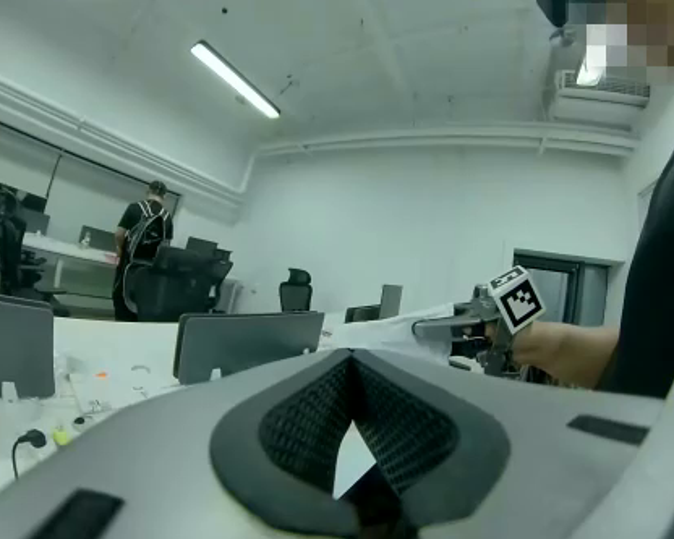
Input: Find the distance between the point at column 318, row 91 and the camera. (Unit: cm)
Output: 261.7 cm.
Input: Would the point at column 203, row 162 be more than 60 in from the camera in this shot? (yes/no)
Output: yes
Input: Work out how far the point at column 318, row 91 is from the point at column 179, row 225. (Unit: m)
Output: About 2.888 m, straight-line.
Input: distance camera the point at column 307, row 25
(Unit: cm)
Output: I'd estimate 169.9 cm.
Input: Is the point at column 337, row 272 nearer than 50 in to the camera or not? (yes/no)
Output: no
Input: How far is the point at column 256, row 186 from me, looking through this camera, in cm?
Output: It's about 398.3 cm away.
